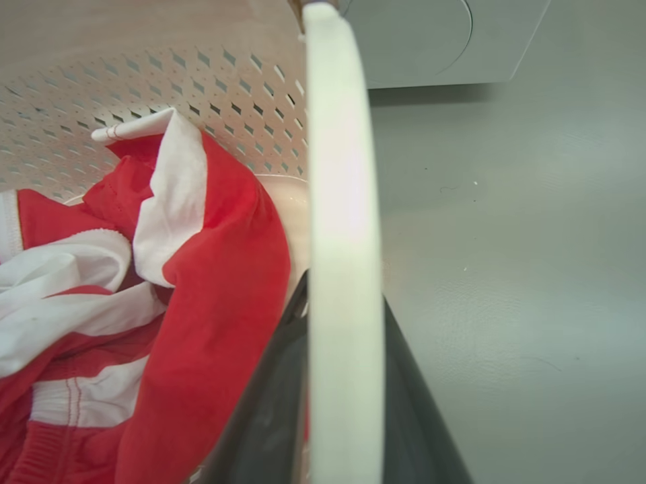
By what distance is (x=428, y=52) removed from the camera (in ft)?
0.702

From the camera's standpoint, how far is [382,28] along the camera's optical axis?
203mm

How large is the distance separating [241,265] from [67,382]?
0.090m

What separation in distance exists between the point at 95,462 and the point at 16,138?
19.2 centimetres

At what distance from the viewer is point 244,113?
7.08 inches

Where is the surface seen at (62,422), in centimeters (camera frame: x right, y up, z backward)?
(-10.9, -7.6, -13.9)

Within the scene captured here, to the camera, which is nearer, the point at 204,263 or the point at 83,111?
the point at 204,263

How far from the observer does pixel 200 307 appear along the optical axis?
6.03 inches

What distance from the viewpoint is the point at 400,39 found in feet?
0.684

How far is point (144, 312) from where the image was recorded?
0.168 meters

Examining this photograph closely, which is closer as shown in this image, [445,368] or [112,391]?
[112,391]

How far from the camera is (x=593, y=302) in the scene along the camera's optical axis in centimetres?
16.8

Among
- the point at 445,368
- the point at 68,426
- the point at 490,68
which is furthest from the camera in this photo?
the point at 490,68

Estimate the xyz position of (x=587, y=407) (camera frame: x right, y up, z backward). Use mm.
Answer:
(138, -87, -155)

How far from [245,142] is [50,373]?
0.145 meters

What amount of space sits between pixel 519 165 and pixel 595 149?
45mm

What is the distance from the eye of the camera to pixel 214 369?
14.9cm
